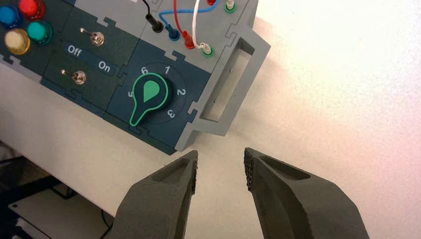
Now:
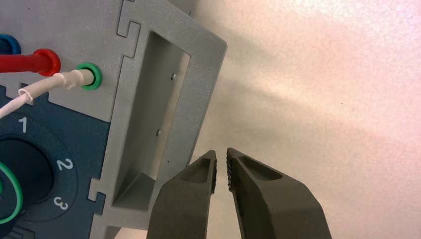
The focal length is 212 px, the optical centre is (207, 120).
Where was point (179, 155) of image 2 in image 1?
[241, 93]
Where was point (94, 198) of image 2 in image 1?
[190, 113]
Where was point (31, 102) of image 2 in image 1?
[174, 59]
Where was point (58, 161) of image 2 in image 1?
[178, 90]
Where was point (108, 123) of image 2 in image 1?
[210, 73]
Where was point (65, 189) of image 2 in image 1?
[176, 106]
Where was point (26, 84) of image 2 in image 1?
[176, 51]
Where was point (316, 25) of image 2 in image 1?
[310, 57]
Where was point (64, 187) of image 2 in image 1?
[176, 104]
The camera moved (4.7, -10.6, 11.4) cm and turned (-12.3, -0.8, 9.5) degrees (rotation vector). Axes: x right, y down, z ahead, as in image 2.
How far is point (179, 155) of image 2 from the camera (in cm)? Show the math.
In image 1: (241, 93)
Lens distortion: small
With the camera's turn undone = (241, 93) rotated by (12.3, 0.8, -9.5) degrees = (237, 39)
Shift in y = 39 − 155 = -116 px
Pixels from centre = 39 − 120 = -81 px
Depth = (focal length × move down − pixels from centre × move ahead) / shift = (212 × (-10.6) − (-81) × 11.4) / (-116) = (-2247.2 − (-923.4)) / (-116) = -1323.8 / (-116) = 11.4 cm
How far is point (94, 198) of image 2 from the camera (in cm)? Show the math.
In image 1: (190, 113)
Lens distortion: small
With the camera's turn undone = (190, 113) rotated by (12.3, 0.8, -9.5) degrees = (188, 69)
Shift in y = 69 − 198 = -129 px
Pixels from centre = 69 − 120 = -51 px
Depth = (focal length × move down − pixels from centre × move ahead) / shift = (212 × (-10.6) − (-51) × 11.4) / (-129) = (-2247.2 − (-581.4)) / (-129) = -1665.8 / (-129) = 12.9 cm
